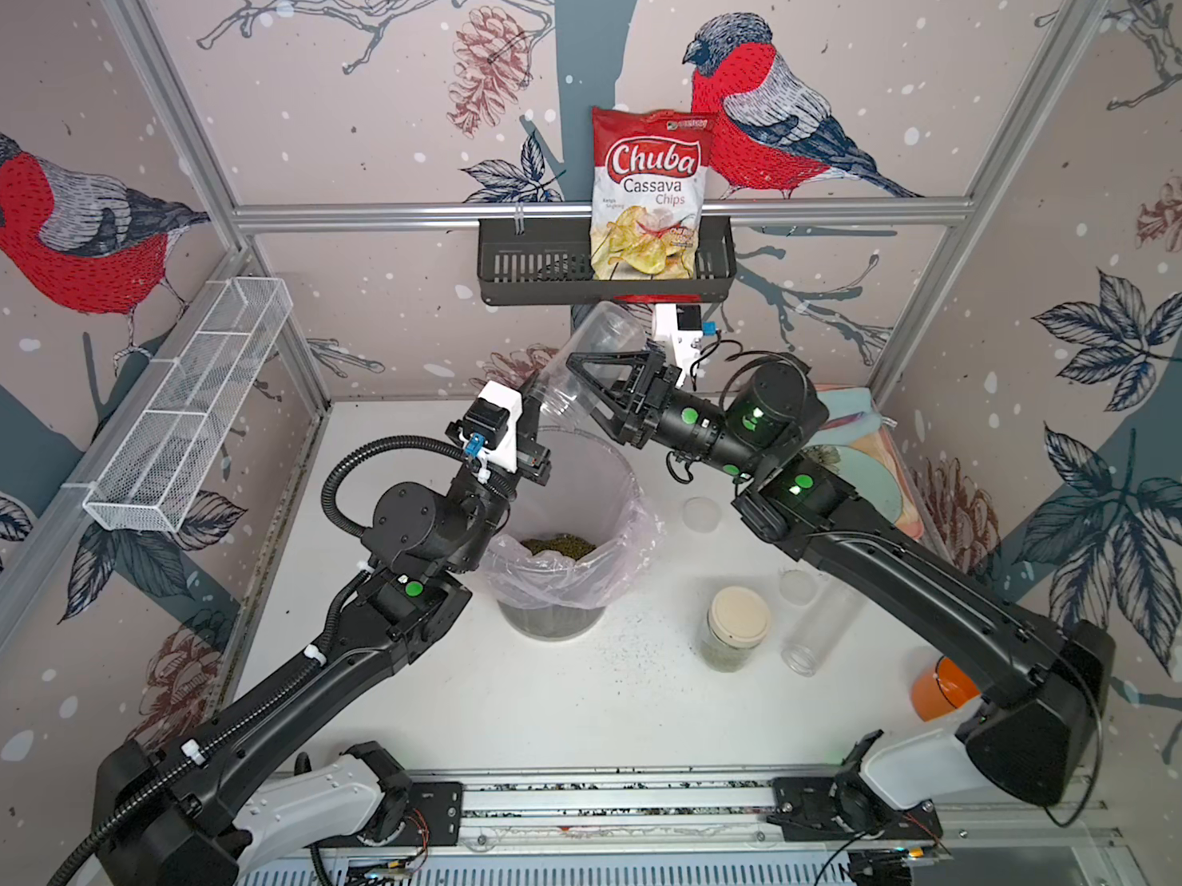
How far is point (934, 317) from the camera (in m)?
1.095
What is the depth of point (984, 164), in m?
0.909
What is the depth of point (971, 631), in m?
0.439
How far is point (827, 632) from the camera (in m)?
0.896
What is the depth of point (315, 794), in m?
0.557
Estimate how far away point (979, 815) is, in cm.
75.2
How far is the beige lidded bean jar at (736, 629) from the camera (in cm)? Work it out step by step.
Endpoints: (705, 623), (766, 635)
True size ≈ 7.9 cm
Size in the image = √((766 - 705)² + (635 - 623)²) = 62 px
Focal length ≈ 580 px
Distance = focal length × true size / size in the image = 580 × 7.9 / 62 = 73.9 cm
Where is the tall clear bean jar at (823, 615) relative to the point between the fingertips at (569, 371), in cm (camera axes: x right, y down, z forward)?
40.3, 34.2, 33.7
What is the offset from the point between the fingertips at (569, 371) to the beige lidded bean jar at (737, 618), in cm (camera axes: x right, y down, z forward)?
22.4, 30.3, 18.9
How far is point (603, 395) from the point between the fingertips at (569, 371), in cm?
6.8
